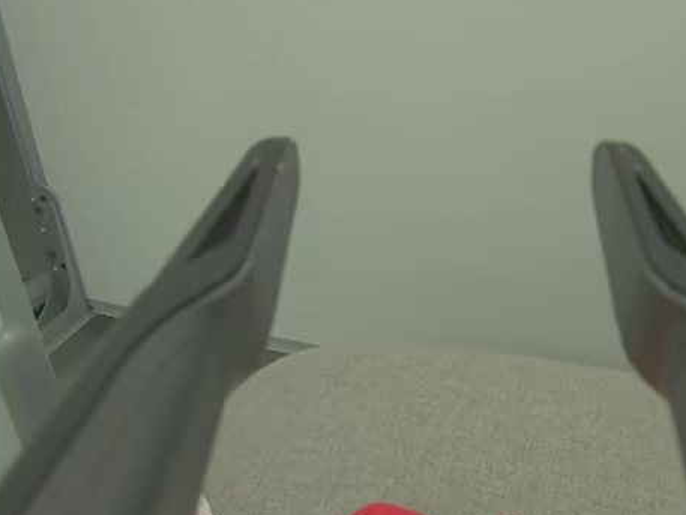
**How far does the camera sit from the surface at 167,374? (Unit: cm) Round it.**
Roughly 8 centimeters

**Find the distance between the surface at 207,415 and the camera. (Unit: cm) Round it.**
Roughly 8 centimeters

**Can you measure the surface at 413,135 to the surface at 305,32? (Unit: cm) Round it.**
Roughly 13 centimeters

**What depth does the camera see the surface at 443,364 at? (Unit: cm) Round it.**
Roughly 43 centimeters

**Along the viewing direction, how far away is the surface at 413,135? (Unit: cm) Round it.**
Roughly 65 centimeters

**Which is farther out, the surface at 548,335 or the surface at 602,446?**
The surface at 548,335

**Please tell me the depth of the surface at 305,32 as seen from the camera. (Unit: cm) Round it.**
Roughly 63 centimeters

